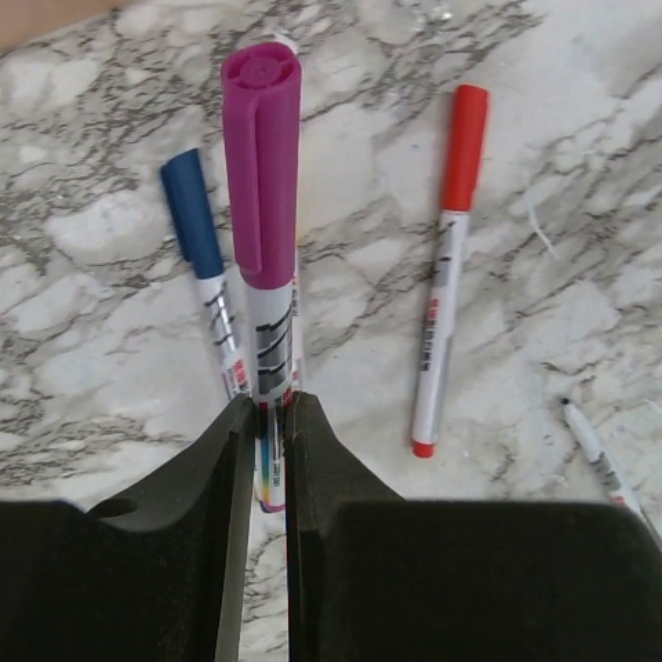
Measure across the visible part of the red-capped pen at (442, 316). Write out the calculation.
Actual size ≈ 14.1 cm
Opposite edges: (424, 457), (472, 86)
Size in the image = sqrt((472 - 424)^2 + (457 - 86)^2) = 374 px
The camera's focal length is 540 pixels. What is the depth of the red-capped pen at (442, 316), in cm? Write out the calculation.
Depth = focal length * actual size / size in the image = 540 * 14.1 / 374 = 20.4 cm
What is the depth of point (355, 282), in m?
0.20
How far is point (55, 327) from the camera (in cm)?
19.0
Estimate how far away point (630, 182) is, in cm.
21.5
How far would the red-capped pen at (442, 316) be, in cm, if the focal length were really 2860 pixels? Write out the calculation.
Depth = focal length * actual size / size in the image = 2860 * 14.1 / 374 = 107.8 cm
